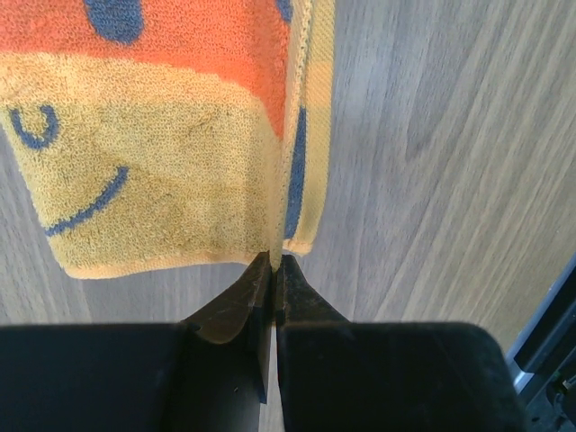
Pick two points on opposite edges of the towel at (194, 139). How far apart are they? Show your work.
Physical size ≈ 12.5 cm
Edge pixels: (9, 139), (328, 139)
Apparent size = 328 − 9 = 319 px
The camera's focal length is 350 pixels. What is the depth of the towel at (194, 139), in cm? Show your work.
Distance = focal length × physical size ÷ apparent size = 350 × 12.5 ÷ 319 = 13.7 cm
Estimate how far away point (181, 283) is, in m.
0.183
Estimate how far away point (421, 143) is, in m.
0.152
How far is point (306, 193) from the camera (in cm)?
15.7
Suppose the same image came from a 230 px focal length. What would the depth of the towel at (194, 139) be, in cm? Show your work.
Distance = focal length × physical size ÷ apparent size = 230 × 12.5 ÷ 319 = 9.0 cm
